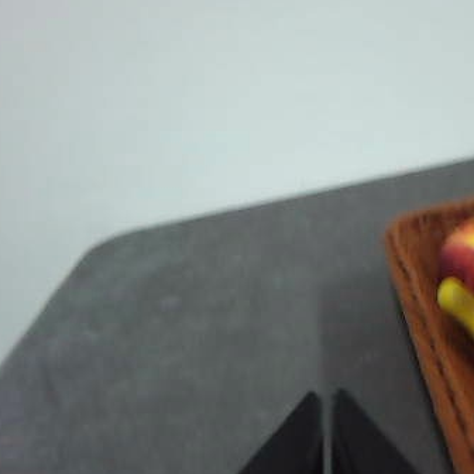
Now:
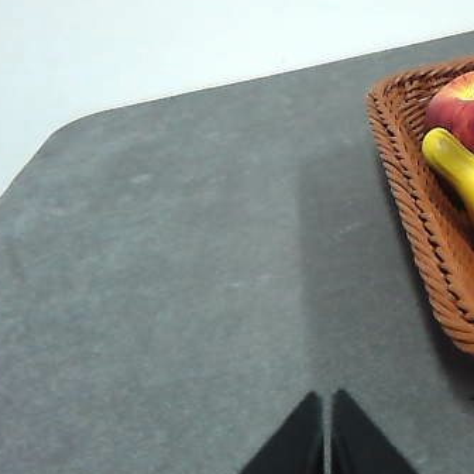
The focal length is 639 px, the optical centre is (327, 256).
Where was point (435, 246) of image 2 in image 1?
[451, 395]
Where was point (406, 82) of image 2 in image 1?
[420, 220]
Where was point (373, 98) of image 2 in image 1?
[389, 234]
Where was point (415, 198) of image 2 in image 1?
[431, 341]
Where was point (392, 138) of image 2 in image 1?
[408, 277]
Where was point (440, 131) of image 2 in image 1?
[454, 281]
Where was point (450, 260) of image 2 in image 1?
[466, 409]
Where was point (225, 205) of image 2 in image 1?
[249, 330]
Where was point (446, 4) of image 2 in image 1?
[454, 134]
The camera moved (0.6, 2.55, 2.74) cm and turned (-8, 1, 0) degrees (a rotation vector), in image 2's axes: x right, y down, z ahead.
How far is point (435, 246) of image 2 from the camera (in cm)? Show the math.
Match in image 1: (451, 395)
Lens distortion: small
With the camera's turn undone = (451, 395) rotated by (8, -1, 0) degrees = (437, 303)
Disparity in y = 303 - 246 = 57 px
Pixels from centre = 303 - 256 = 47 px
Depth = (focal length * move down - pixels from centre * move ahead) / disparity = (639 * 2.55 - 47 * 2.74) / 57 = (1629.45 - 128.78) / 57 = 1500.67 / 57 = 26.3 cm
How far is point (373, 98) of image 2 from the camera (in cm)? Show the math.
Match in image 1: (389, 234)
Lens distortion: small
With the camera's turn undone = (389, 234) rotated by (8, -1, 0) degrees = (379, 144)
Disparity in y = 144 - 98 = 46 px
Pixels from centre = 144 - 256 = -112 px
Depth = (focal length * move down - pixels from centre * move ahead) / disparity = (639 * 2.55 - (-112) * 2.74) / 46 = (1629.45 - (-306.88)) / 46 = 1936.33 / 46 = 42.1 cm
